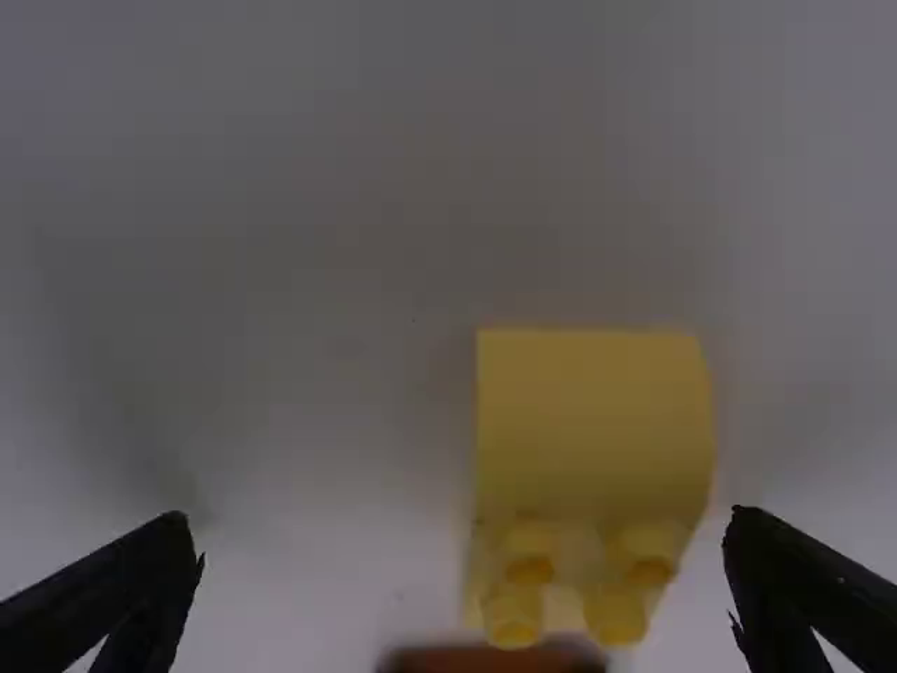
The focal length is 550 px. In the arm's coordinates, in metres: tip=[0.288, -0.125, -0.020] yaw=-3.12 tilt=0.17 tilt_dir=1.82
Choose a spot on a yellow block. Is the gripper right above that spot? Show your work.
Yellow block: at (596, 431)
Where the gripper would land: (460, 491)
Error right in the image ≈ 0.020 m
Error up in the image ≈ 0.027 m
Image right, in the arm's axes = (cos(yaw), sin(yaw)) = (cos(-3.12), sin(-3.12)) = (-1.000, -0.022)
Image up, in the arm's axes = (-sin(yaw), cos(yaw)) = (0.022, -1.000)
Move = error right × image right + error up × image up = 0.020 × (-1.000, -0.022) + 0.027 × (0.022, -1.000) = (-0.019, -0.027) m
Goal = tip + move = (0.288, -0.125) + (-0.019, -0.027) = (0.269, -0.152) m
Distance to move = √((-0.019)² + (-0.027)²) = 0.033 m
Lined up (within 0.02 m)? 0.033 ≥ 0.02, so no
